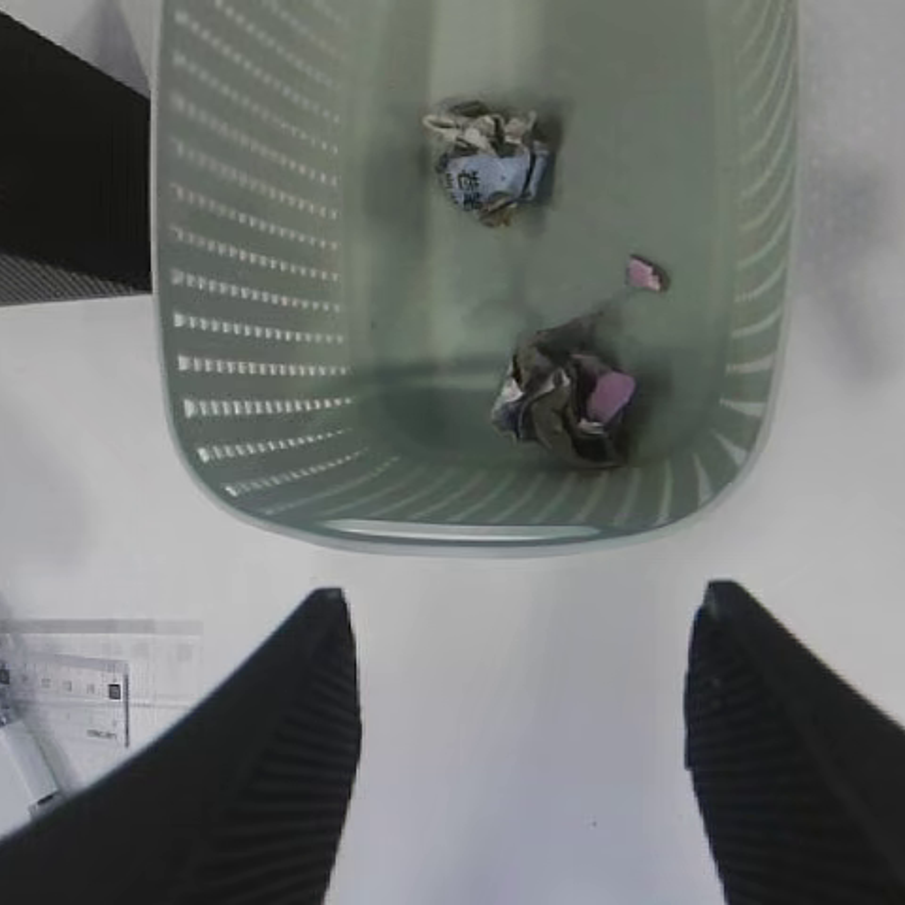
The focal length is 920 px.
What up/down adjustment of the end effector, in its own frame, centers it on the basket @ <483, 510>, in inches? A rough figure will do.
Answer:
In the tool frame, the vertical correction needed to align with the basket @ <483, 510> is 2 inches down.
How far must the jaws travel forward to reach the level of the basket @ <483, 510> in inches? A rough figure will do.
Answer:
Around 5 inches forward.
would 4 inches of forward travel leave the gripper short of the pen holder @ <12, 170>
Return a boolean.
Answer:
True
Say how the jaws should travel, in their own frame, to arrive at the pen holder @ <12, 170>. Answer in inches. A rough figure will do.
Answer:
Move the gripper 6 inches to the left, 1 inch up and 7 inches forward.
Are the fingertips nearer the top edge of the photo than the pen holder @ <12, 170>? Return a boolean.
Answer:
False.
